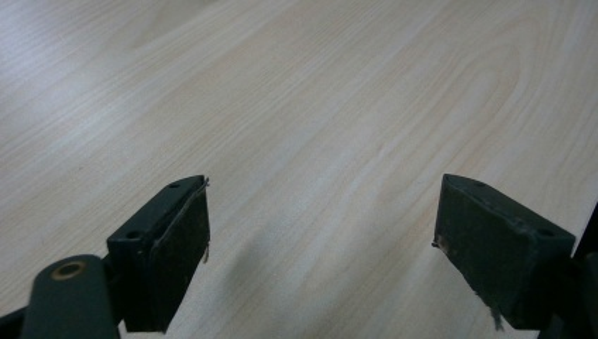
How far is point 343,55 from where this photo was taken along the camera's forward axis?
0.576 feet

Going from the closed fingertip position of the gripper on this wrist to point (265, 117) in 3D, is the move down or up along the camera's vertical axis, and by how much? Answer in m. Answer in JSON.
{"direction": "up", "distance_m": 0.034}

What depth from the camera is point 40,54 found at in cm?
19.4

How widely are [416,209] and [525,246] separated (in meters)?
0.063

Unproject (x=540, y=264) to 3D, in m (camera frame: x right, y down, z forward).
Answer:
(0.048, 0.019, 0.060)

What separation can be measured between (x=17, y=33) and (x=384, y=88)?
24.6cm

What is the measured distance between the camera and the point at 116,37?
19.9 centimetres

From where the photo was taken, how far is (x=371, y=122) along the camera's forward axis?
0.149 meters

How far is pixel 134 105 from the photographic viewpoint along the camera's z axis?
0.165m

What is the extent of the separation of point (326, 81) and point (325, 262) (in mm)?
97

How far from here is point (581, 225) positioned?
0.117 m

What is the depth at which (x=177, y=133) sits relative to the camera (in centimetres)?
15.3

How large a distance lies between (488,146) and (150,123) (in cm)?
16.5

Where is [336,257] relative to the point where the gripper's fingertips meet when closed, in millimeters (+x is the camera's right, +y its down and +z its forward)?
(5, 26, 3)

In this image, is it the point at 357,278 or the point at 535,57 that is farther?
the point at 535,57

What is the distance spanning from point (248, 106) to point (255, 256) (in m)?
0.078

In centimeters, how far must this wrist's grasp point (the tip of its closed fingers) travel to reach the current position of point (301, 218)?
1.9

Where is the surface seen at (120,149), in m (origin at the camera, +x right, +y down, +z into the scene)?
(-0.088, -0.010, 0.150)

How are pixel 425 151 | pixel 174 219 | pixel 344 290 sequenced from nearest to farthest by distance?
pixel 174 219
pixel 344 290
pixel 425 151

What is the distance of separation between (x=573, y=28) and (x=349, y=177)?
0.165 metres

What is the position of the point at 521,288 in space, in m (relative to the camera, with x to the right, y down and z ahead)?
(0.046, 0.025, 0.063)

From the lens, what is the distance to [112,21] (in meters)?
0.208

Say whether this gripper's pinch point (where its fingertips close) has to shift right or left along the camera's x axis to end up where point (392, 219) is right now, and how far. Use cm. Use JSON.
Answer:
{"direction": "right", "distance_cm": 2.8}

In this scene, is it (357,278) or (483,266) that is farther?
(357,278)

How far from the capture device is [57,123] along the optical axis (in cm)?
16.2

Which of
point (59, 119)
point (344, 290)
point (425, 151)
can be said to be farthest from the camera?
point (59, 119)

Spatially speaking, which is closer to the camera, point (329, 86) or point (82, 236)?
point (82, 236)
